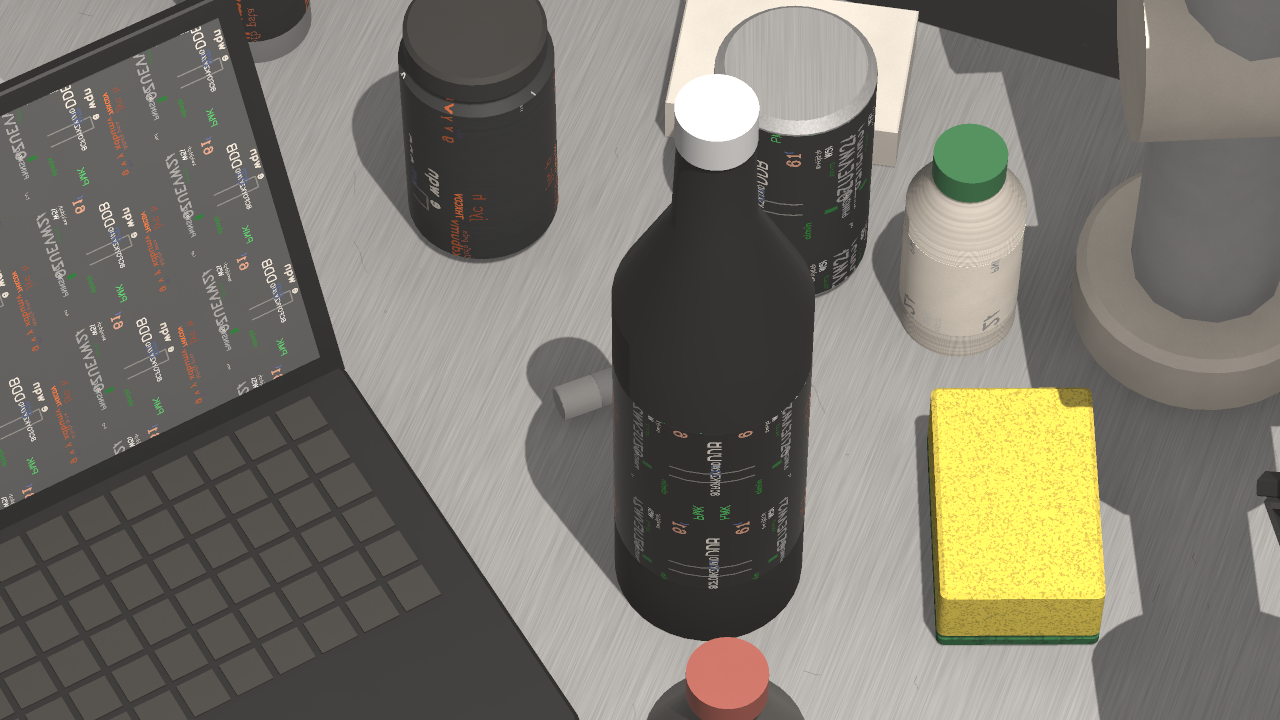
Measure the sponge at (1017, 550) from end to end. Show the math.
True span ≈ 10.6 cm
Endpoints: (1010, 388), (1022, 644)
Span in pixels = √((1022 - 1010)² + (644 - 388)²) = 256 px
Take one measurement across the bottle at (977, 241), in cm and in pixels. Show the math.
True span ≈ 4.9 cm
Endpoints: (903, 234), (1022, 246)
Span in pixels = √((1022 - 903)² + (246 - 234)²) = 120 px
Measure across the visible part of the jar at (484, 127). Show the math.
True span ≈ 6.3 cm
Endpoints: (403, 130), (555, 126)
Span in pixels = √((555 - 403)² + (130 - 126)²) = 152 px
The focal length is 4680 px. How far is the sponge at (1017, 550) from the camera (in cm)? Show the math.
Depth = focal length · true span / span in pixels = 4680 · 10.6 / 256 = 193.8 cm
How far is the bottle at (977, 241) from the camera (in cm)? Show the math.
Depth = focal length · true span / span in pixels = 4680 · 4.9 / 120 = 191.1 cm
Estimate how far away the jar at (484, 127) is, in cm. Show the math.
Depth = focal length · true span / span in pixels = 4680 · 6.3 / 152 = 194.0 cm
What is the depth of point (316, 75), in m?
2.04
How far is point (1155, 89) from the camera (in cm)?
177.7
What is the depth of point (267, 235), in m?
1.89
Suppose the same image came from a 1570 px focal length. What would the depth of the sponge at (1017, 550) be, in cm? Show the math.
Depth = focal length · true span / span in pixels = 1570 · 10.6 / 256 = 65.0 cm
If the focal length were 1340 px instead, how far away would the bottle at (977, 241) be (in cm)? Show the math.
Depth = focal length · true span / span in pixels = 1340 · 4.9 / 120 = 54.7 cm
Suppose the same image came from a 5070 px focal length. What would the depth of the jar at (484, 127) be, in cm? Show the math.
Depth = focal length · true span / span in pixels = 5070 · 6.3 / 152 = 210.1 cm
